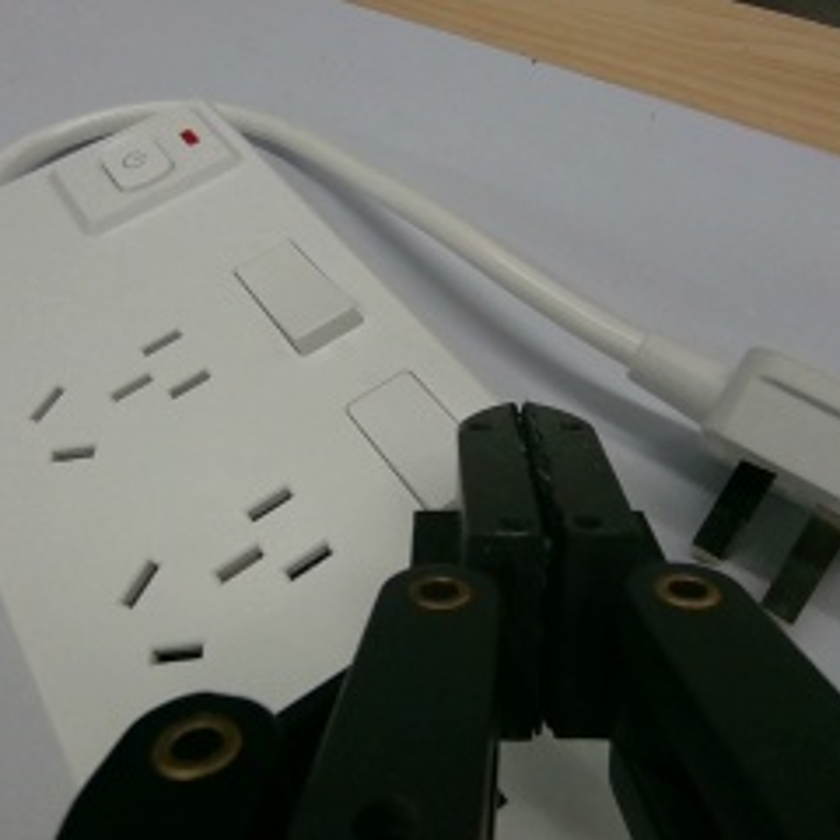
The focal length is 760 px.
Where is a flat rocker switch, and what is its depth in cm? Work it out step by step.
Location: (407, 428)
Opposite edges: (391, 463), (450, 414)
Apparent span = √((450 − 391)² + (463 − 414)²) = 77 px
True span ≈ 1.3 cm
Distance = focal length × true span / apparent span = 760 × 1.3 / 77 = 12.8 cm
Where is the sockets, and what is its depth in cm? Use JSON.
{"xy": [225, 565], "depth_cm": 11.9}
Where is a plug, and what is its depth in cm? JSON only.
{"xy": [838, 460], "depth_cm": 11.3}
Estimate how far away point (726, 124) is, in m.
0.209
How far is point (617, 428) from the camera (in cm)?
15.7
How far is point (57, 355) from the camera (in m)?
0.146
